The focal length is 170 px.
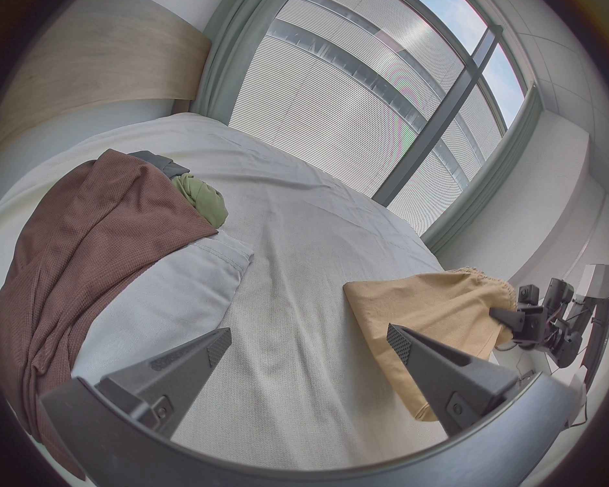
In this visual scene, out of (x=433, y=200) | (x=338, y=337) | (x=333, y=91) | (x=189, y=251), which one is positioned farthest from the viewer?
(x=433, y=200)

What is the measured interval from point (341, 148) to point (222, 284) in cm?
125.6

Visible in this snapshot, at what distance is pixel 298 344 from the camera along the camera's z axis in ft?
0.660

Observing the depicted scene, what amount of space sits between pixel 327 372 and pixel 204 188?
1.094 feet

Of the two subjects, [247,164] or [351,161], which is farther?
[351,161]

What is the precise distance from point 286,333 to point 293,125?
1200 millimetres

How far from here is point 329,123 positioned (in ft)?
3.292

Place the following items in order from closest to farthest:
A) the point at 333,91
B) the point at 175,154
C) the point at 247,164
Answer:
the point at 175,154 → the point at 247,164 → the point at 333,91

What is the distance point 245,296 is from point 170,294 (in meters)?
0.097

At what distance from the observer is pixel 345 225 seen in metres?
0.548

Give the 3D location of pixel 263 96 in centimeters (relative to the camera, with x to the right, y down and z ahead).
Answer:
(-26.4, -93.5, 84.4)

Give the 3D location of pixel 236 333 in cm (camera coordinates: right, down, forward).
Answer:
(-7.9, 10.5, 17.4)

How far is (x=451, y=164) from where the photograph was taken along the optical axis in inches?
45.04

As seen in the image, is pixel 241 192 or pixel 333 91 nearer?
pixel 241 192

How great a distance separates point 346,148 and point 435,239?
1337 mm

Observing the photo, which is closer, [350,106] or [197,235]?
[197,235]

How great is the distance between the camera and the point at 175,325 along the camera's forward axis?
12.6 centimetres

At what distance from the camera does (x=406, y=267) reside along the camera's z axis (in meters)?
0.580

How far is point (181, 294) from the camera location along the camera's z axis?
14.5 cm

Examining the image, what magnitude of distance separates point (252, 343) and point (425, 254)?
1146 millimetres

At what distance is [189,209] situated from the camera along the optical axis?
8.65 inches

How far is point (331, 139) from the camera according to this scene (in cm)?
107.5

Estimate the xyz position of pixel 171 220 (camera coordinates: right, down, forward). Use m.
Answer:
(-0.176, -0.031, 0.186)
